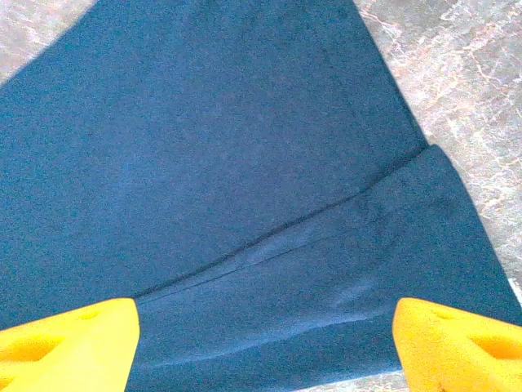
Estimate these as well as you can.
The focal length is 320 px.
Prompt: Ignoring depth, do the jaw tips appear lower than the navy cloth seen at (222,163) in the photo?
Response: Yes.

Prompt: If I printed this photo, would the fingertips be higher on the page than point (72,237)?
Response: No.

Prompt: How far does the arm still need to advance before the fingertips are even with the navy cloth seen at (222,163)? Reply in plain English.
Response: About 5.6 inches, forward only.

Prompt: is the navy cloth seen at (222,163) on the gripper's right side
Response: No

